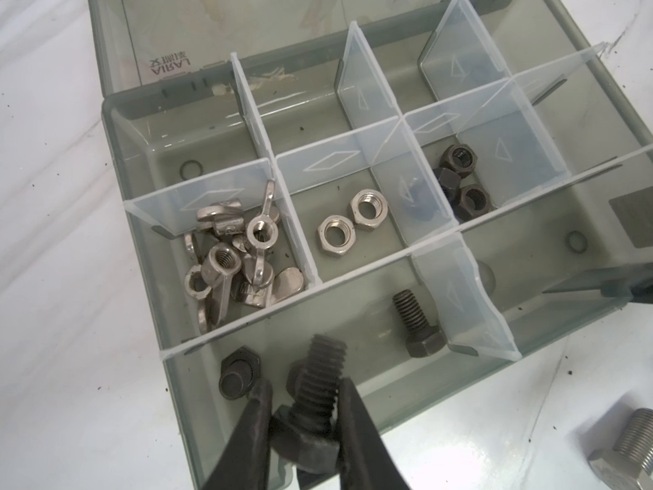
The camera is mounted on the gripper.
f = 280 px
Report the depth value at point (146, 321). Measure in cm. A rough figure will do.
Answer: roughly 17 centimetres
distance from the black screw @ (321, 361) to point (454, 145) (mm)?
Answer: roughly 173 millimetres
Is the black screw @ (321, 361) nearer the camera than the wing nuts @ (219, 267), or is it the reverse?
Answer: the black screw
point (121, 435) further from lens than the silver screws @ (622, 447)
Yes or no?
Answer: no
